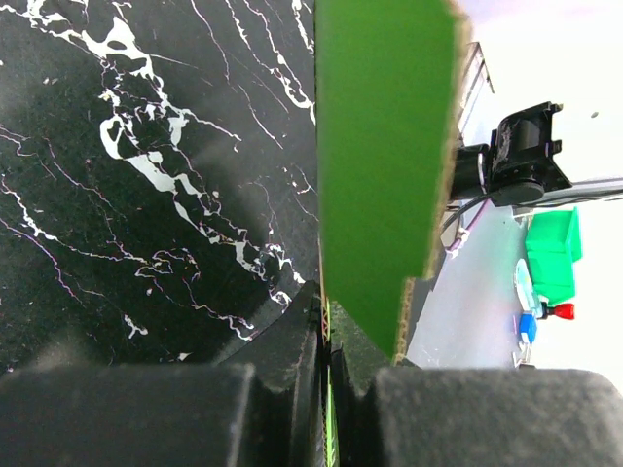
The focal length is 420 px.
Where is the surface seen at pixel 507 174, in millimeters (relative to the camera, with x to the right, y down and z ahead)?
(202, -60, 423)

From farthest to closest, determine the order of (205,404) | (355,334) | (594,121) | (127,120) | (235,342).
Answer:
1. (594,121)
2. (235,342)
3. (127,120)
4. (355,334)
5. (205,404)

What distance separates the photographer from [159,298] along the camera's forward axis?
23.4 centimetres

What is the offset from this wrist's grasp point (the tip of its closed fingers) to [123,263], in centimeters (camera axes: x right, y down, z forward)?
(-10.1, -0.4, 7.1)

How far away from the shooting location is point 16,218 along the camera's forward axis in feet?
0.609

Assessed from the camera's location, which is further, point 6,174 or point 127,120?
point 127,120

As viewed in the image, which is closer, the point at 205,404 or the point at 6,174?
the point at 205,404

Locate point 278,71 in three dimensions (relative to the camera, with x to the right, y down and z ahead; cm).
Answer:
(-2.4, -12.1, 31.6)

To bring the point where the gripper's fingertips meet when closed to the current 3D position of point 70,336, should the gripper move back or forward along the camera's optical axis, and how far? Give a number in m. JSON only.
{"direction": "forward", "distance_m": 0.050}

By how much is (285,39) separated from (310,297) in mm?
262

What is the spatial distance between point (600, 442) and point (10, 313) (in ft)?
0.702

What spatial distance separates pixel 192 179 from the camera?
0.254 metres

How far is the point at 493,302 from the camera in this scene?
0.661 metres

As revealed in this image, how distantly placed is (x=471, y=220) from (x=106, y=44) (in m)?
0.518

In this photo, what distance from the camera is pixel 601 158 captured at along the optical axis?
14.72 inches

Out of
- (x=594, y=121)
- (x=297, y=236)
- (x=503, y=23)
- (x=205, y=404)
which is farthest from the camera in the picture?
(x=503, y=23)

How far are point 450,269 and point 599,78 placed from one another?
15.18 inches

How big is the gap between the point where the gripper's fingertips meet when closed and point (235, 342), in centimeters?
14.2

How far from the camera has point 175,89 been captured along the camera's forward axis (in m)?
0.249

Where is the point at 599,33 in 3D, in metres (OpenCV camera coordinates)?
(0.403, -0.280, 0.567)

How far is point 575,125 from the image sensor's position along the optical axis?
376 millimetres

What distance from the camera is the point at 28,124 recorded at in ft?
0.629

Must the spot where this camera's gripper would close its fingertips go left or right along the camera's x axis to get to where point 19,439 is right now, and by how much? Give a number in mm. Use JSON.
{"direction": "left", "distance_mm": 25}

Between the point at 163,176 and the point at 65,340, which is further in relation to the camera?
the point at 163,176

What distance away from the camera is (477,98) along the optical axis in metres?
0.646

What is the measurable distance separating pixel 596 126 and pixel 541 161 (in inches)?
2.07

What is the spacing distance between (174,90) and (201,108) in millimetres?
19
